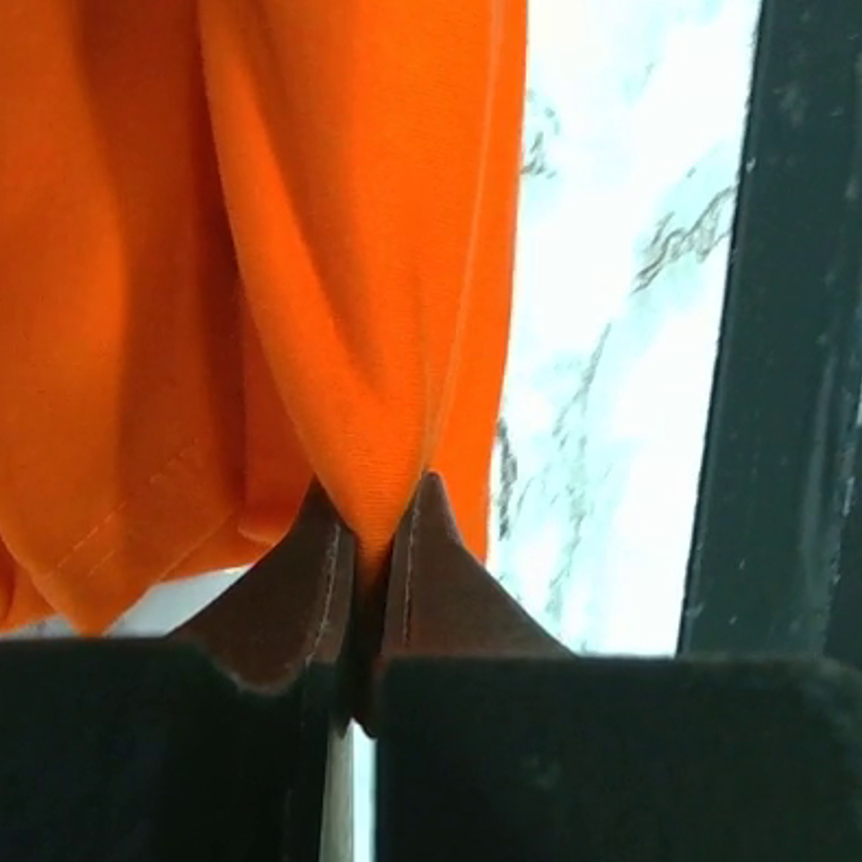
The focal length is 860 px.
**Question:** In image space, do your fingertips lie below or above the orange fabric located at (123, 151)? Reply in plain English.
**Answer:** The fingertips appear below the orange fabric located at (123, 151) in the picture.

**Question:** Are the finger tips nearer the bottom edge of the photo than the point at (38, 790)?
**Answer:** No.

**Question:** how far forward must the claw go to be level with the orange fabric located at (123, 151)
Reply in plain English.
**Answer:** Looking down the gripper's axis, the fingertips are behind the orange fabric by 4.9 centimetres.

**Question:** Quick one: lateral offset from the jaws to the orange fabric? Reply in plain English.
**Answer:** Compared with the fingertips, the orange fabric sits off to the side by 4.8 centimetres to the left.

